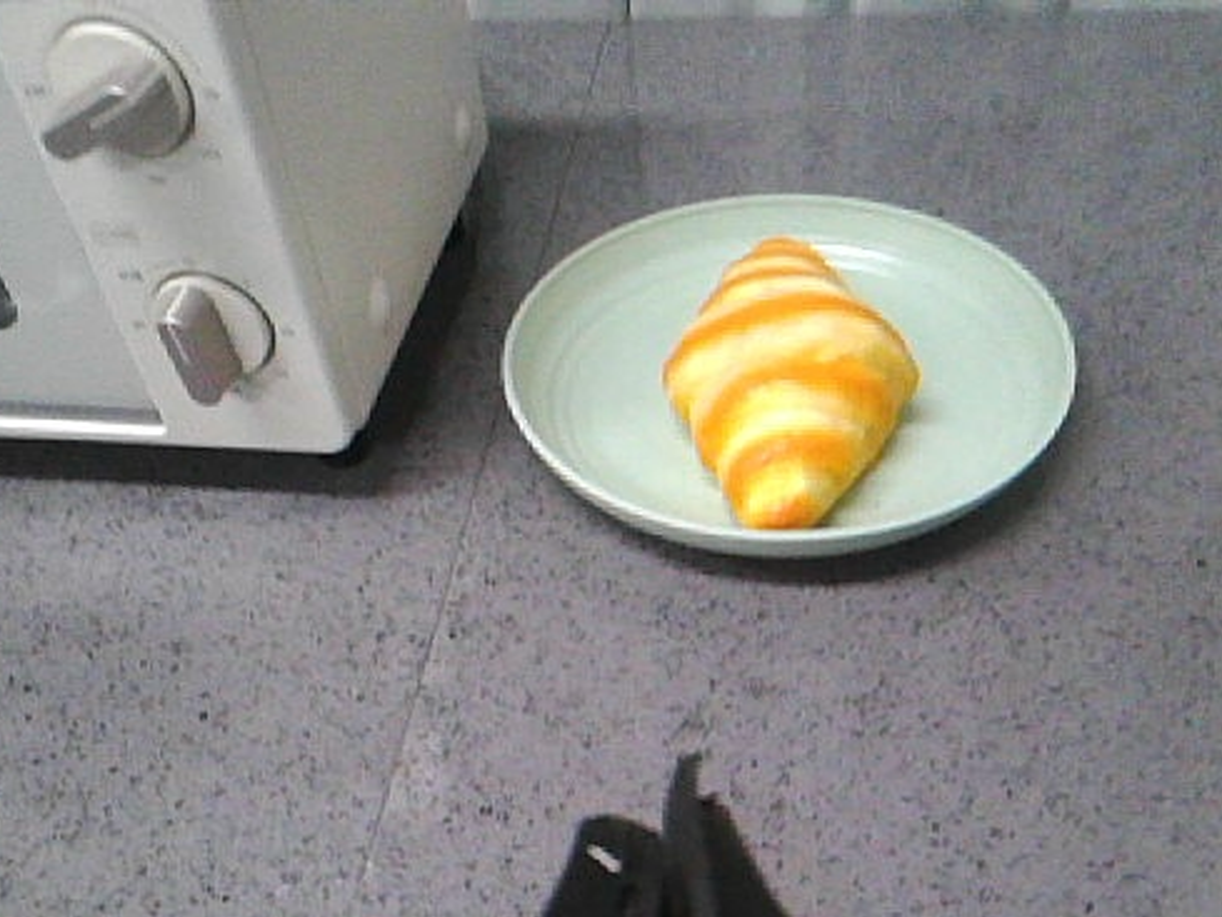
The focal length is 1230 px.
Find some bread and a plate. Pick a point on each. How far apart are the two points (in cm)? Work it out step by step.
Bread: at (788, 381), depth: about 38.6 cm
Plate: at (596, 331), depth: about 46.5 cm
Gap across the image: about 7.0 cm
Depth gap = 46.5 - 38.6 = 7.9 cm
Total distance = sqrt(gap across the image^2 + depth gap^2) = sqrt(7.0^2 + 7.9^2) = 10.6 cm
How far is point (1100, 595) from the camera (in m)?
0.377
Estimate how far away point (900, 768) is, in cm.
33.9
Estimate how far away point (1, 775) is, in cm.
35.5
